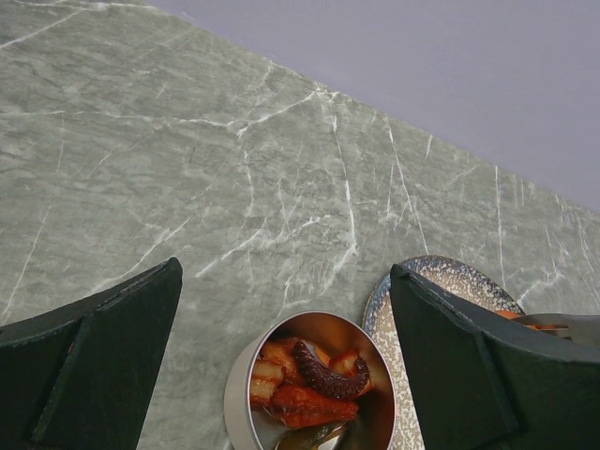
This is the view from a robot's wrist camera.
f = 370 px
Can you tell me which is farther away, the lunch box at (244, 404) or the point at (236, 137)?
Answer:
the point at (236, 137)
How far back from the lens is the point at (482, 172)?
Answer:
approx. 614 mm
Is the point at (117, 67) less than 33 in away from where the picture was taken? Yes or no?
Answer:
yes
